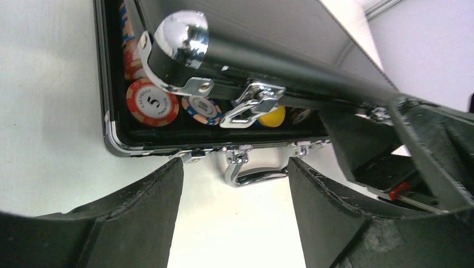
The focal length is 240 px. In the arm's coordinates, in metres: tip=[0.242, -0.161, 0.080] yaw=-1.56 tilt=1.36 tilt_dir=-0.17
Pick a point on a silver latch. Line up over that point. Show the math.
Silver latch: at (257, 100)
Spot straight below the gripper: (180, 183)
Error right in the image ≈ -0.013 m (measured in the arm's xy plane; from this camera angle, the point appears right of the landing spot)
Error up in the image ≈ 0.024 m
Image right, in the arm's axes = (cos(yaw), sin(yaw)) = (cos(-1.56), sin(-1.56)) = (0.011, -1.000)
Image up, in the arm's axes = (-sin(yaw), cos(yaw)) = (1.000, 0.011)
Move = error right · image right + error up · image up = -0.013 · (0.011, -1.000) + 0.024 · (1.000, 0.011) = (0.024, 0.013) m
Target = tip + move = (0.242, -0.161) + (0.024, 0.013) = (0.266, -0.148) m
Distance to move = √(0.024² + 0.013²) = 0.027 m
Lined up before the move (within 0.02 m)? 0.027 ≥ 0.02, so no
